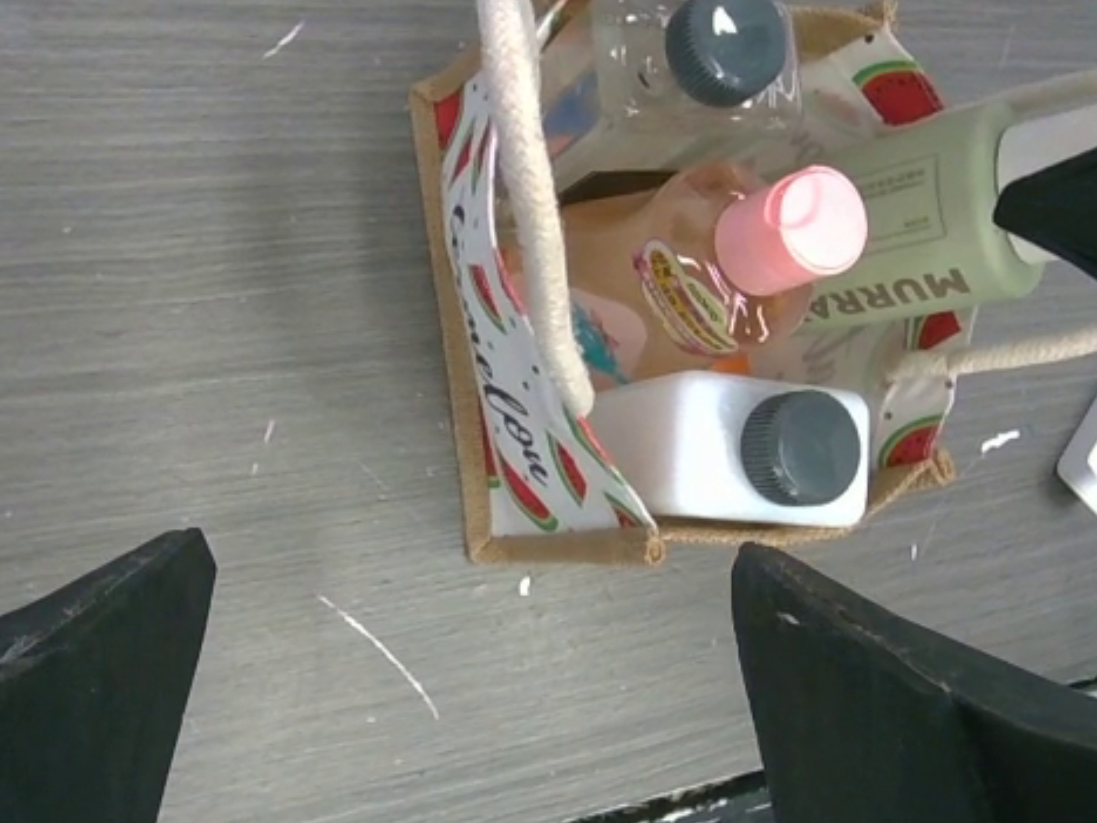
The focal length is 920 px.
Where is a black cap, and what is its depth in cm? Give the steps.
Location: (802, 449)
Opposite edges: (741, 447), (861, 447)
Apparent size = 861 − 741 = 120 px
True size ≈ 3.7 cm
Distance from the camera = focal length × true size / apparent size = 920 × 3.7 / 120 = 28.4 cm
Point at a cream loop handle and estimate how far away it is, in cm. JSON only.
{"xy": [507, 19], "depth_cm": 17.6}
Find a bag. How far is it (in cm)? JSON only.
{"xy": [547, 495], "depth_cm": 34.2}
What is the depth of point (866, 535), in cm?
50.1
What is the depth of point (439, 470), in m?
0.42
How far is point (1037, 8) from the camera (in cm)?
56.0
